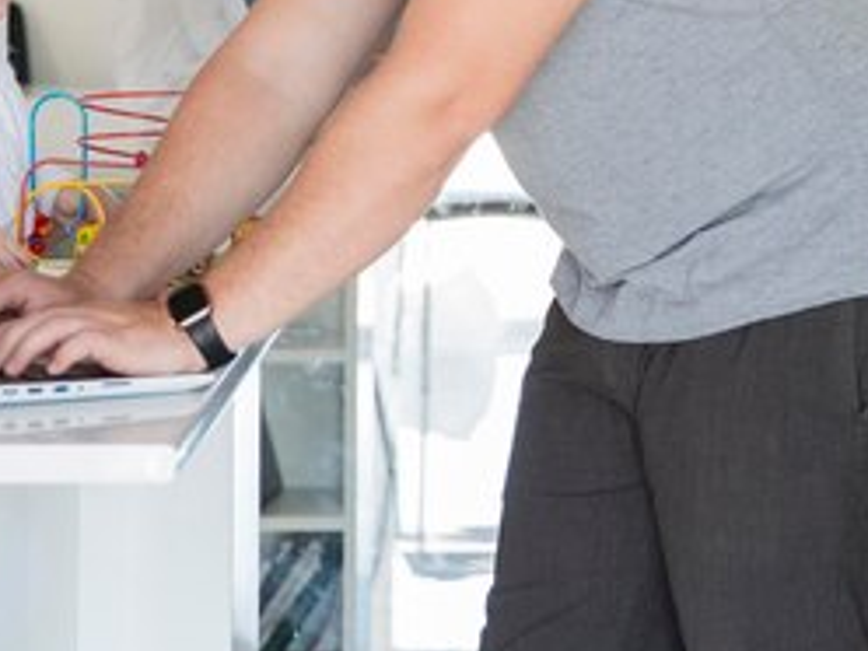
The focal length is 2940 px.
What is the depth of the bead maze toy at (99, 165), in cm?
353.9
